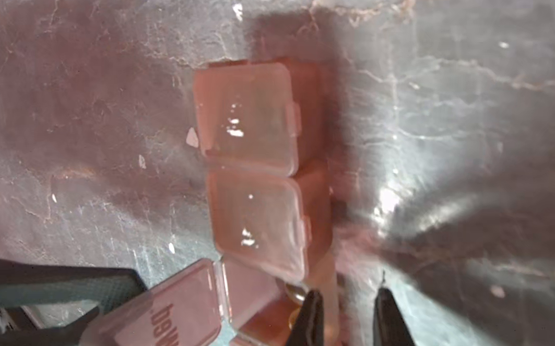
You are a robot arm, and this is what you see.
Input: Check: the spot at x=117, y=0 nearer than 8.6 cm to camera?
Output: no
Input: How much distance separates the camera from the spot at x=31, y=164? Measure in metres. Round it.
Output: 0.32 m
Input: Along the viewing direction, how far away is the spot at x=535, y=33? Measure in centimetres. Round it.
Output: 6 cm
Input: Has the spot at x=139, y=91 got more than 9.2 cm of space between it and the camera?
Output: yes
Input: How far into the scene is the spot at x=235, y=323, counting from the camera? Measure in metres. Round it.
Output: 0.13 m
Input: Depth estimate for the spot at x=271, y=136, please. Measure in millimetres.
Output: 95 mm
